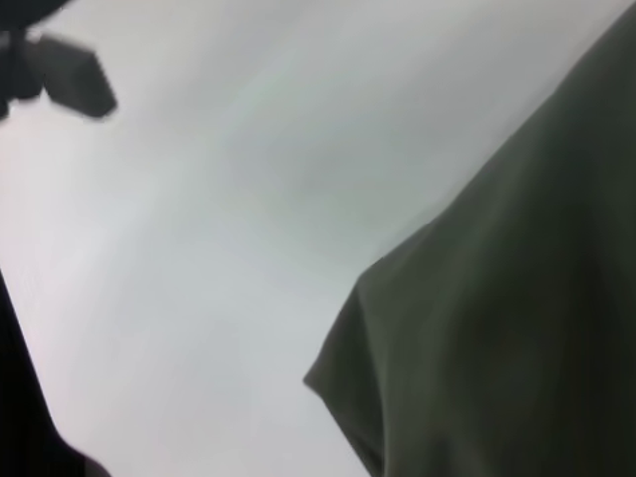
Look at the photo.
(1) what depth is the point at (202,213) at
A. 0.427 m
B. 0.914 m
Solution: A
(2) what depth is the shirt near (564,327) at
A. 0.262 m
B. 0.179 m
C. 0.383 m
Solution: A
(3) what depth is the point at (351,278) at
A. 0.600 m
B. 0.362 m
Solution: B
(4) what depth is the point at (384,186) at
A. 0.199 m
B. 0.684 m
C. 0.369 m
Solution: C
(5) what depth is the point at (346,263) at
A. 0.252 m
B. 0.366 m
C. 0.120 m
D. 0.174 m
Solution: B
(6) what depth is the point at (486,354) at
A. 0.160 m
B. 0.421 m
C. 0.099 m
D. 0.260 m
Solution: D
